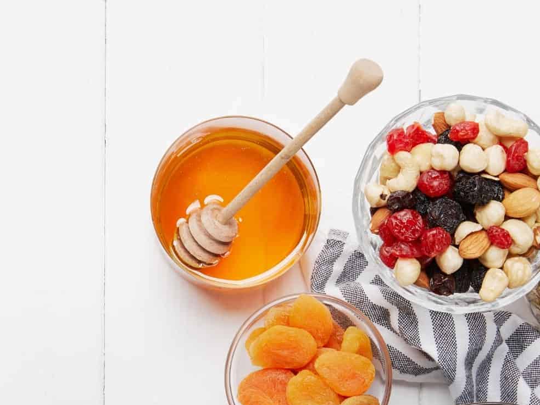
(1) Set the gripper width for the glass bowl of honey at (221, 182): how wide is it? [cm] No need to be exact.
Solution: Somewhere near 10 cm.
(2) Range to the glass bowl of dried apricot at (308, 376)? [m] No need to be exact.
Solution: Maybe 0.68 m.
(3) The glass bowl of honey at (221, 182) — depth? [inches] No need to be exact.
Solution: Approximately 28 in.
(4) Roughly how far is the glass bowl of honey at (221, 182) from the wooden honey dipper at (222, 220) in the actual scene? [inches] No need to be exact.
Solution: Looks like 2 in.
